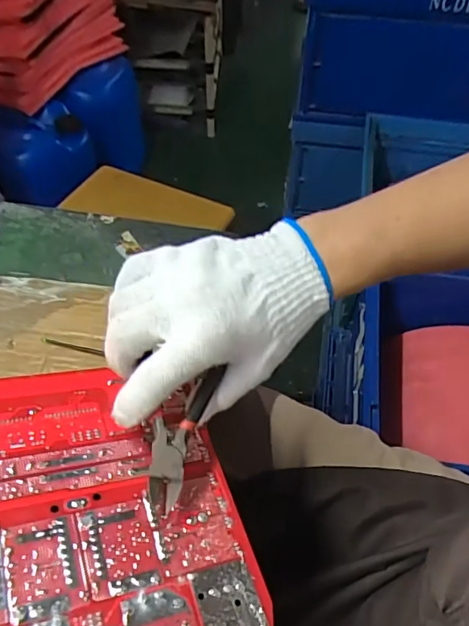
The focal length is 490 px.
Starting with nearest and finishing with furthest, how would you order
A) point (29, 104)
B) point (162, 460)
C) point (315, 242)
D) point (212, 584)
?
point (212, 584) < point (162, 460) < point (315, 242) < point (29, 104)

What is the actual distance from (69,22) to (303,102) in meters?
0.739

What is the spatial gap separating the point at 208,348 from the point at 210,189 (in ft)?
5.352

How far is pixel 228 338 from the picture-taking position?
27.8 cm

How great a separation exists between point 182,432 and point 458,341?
2.231 feet

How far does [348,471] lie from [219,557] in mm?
224

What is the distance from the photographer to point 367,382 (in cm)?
62.7

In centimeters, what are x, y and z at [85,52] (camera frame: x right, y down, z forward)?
(-40.5, -68.2, 154.8)

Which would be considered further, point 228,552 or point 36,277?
point 36,277

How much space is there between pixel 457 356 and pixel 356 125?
1.856ft

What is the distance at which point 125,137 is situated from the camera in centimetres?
170.2

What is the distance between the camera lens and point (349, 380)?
0.810 m

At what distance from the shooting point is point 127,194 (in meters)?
1.096

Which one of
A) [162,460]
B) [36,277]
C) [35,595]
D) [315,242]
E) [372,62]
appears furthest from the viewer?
[372,62]

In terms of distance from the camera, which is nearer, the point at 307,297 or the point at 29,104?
the point at 307,297

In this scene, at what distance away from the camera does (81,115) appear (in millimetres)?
1535

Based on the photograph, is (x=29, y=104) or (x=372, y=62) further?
(x=29, y=104)

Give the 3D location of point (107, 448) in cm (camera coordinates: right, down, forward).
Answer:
(-8.0, 8.7, 30.1)

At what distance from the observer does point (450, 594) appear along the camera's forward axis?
0.202m

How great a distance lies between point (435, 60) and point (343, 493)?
0.890m

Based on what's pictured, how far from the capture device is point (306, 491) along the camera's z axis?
0.446 metres

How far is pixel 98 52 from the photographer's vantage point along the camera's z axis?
1.594 metres

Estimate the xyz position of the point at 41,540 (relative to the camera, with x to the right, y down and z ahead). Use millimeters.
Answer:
(-105, 124, 249)
